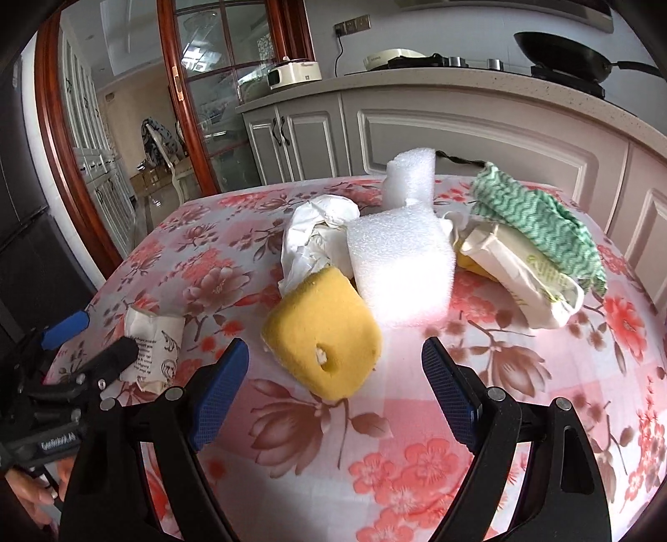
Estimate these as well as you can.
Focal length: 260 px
### distance from the point at (192, 184) to the point at (369, 289)?
1. 9199 mm 2. 5007 mm 3. 2725 mm 4. 1484 mm
3

### distance from the point at (174, 137) to the point at (423, 276)?
1. 2978 mm 2. 6034 mm
1

### distance from the point at (398, 325) to the point at (307, 442)?
1. 188 mm 2. 100 mm
2

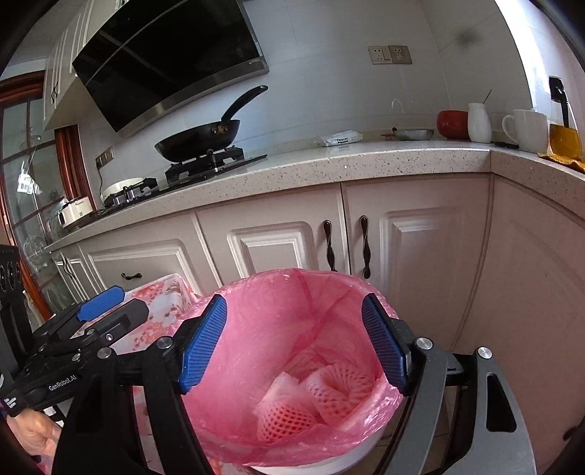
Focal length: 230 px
### distance from the point at (221, 179) to the point at (358, 329)?
1. 1452 mm 2. 318 mm 3. 680 mm
2

### distance from the point at (418, 417) to the point at (150, 78)?
1. 1816 mm 2. 1182 mm
2

### distance from the point at (428, 368) to the point at (325, 149)?
1. 561 mm 2. 276 mm 3. 1141 mm 4. 136 mm
1

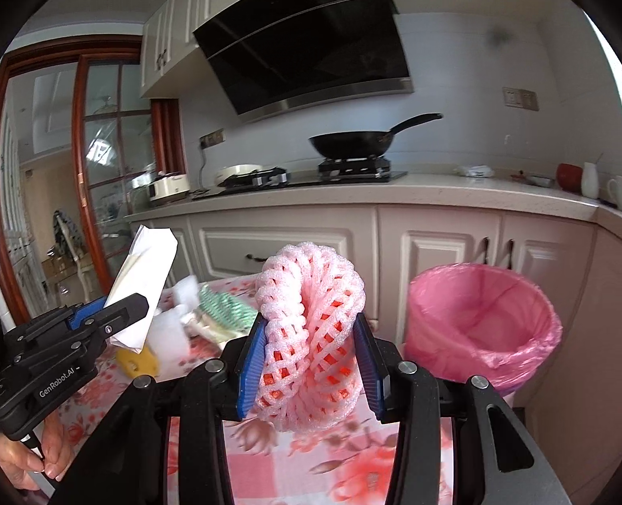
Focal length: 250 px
### distance from the point at (316, 283) to the point at (233, 254)?
1. 785 mm 2. 1279 mm
1

### distance from the point at (283, 291) to the point at (479, 342)?
1. 463 mm 2. 1766 mm 3. 1130 mm 4. 723 mm
1

### distance from the point at (159, 286) to the point at (283, 138)?
1. 722 mm 2. 250 mm 3. 1227 mm 4. 424 mm
3

